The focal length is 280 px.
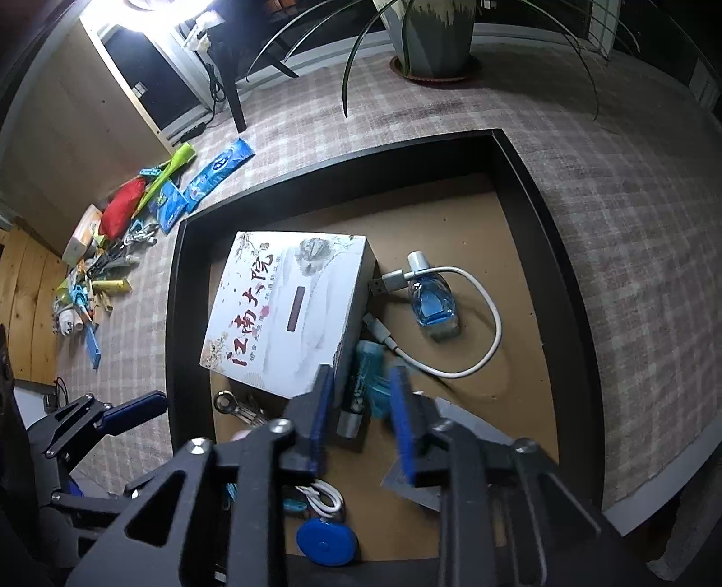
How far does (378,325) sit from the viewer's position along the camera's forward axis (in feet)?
0.594

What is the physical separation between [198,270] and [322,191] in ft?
0.457

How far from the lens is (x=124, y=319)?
0.281 m

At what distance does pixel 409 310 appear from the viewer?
0.185 metres

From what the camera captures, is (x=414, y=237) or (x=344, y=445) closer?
(x=344, y=445)

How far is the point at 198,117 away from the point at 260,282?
0.456 meters

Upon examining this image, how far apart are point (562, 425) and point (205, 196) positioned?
16.35 inches

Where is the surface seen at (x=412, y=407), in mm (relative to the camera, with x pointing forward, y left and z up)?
(88, -18, -35)

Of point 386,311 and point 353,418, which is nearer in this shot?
point 353,418

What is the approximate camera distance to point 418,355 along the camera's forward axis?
17.5cm

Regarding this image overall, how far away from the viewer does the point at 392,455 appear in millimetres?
160

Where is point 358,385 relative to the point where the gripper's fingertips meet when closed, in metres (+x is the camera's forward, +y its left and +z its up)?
(0.037, 0.002, -0.014)

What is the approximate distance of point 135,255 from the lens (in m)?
0.309

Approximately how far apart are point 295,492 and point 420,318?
156 mm

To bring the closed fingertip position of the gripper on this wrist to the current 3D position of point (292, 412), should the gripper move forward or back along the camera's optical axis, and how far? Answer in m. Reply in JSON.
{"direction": "back", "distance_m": 0.042}

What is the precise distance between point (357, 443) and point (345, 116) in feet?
1.029

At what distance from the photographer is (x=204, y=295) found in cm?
23.5

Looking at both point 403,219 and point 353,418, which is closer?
point 353,418

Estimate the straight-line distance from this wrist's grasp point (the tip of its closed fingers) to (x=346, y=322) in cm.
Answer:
4.0

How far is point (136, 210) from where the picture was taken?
315mm

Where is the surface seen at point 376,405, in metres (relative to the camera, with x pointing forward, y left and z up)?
(0.164, -0.011, -0.063)

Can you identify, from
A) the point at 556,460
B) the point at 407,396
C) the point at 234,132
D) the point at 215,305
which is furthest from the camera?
the point at 234,132

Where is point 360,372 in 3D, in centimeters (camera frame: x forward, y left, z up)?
(16.7, -0.1, -4.2)

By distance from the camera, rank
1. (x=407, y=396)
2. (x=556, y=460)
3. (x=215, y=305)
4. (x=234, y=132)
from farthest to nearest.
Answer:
(x=234, y=132) → (x=215, y=305) → (x=556, y=460) → (x=407, y=396)

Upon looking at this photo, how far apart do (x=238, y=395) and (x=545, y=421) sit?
0.228 meters

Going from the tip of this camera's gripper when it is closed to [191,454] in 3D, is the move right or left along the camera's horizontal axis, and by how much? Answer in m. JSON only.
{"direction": "left", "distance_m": 0.049}

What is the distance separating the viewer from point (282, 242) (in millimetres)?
185
